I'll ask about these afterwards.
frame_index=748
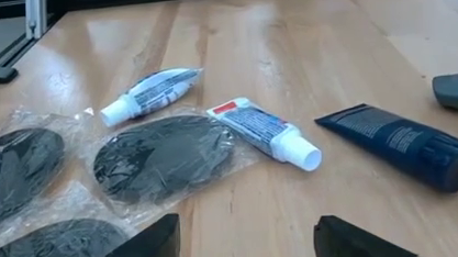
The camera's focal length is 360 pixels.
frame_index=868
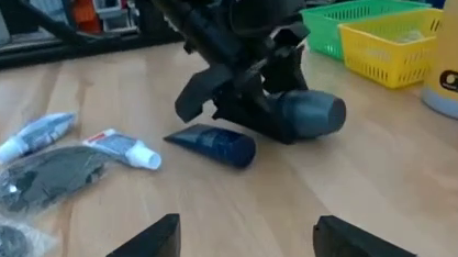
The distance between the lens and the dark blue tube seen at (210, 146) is 321mm.
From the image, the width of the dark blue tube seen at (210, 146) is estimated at 29mm.
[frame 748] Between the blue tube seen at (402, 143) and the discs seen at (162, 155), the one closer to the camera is the blue tube.
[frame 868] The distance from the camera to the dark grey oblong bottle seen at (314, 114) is 324mm.
